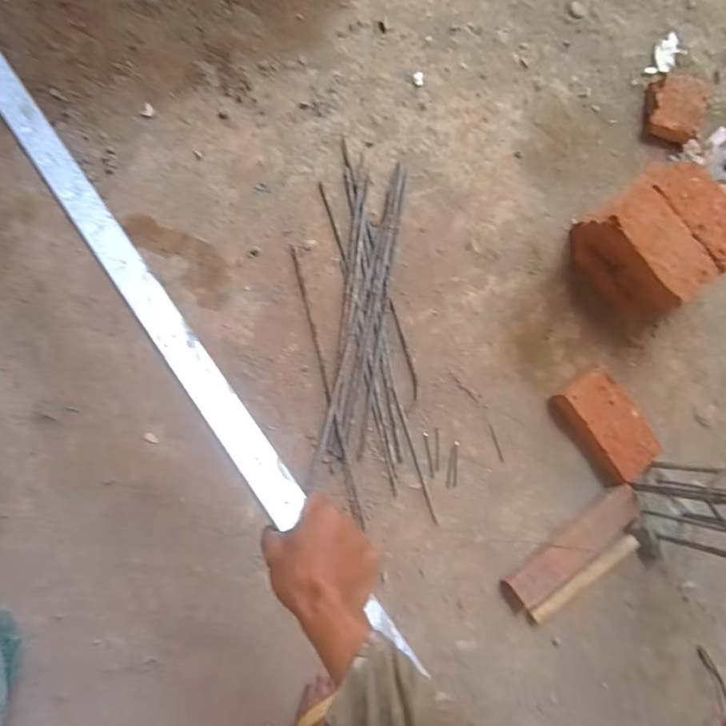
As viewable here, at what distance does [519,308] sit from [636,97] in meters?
0.521

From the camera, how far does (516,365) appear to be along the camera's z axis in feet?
2.964

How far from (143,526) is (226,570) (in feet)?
0.497

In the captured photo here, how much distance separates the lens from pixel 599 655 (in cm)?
84.2

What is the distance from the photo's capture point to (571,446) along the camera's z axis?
2.872ft

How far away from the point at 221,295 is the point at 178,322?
1.190 ft

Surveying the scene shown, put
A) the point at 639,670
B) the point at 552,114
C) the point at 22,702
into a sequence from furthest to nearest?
the point at 552,114
the point at 639,670
the point at 22,702

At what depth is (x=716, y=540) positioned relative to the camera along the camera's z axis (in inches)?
34.93

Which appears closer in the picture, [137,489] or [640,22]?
[137,489]

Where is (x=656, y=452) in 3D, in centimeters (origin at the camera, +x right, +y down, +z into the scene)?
(51.9, 15.9, 85.9)

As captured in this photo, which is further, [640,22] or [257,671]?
[640,22]

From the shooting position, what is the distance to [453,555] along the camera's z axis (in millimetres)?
842

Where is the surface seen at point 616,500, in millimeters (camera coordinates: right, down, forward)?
(446, 242, 855)

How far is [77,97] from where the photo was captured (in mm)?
865

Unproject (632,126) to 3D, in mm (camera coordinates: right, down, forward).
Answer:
(552, -484, 997)

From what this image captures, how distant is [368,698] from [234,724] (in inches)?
23.52

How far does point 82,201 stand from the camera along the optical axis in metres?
0.533

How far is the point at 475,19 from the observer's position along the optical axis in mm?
1004

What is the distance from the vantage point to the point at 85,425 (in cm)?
79.7

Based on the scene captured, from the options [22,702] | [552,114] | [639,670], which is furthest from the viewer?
[552,114]

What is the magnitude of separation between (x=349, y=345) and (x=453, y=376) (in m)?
0.199

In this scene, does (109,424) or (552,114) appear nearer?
(109,424)

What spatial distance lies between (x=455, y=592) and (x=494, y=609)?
0.073 meters
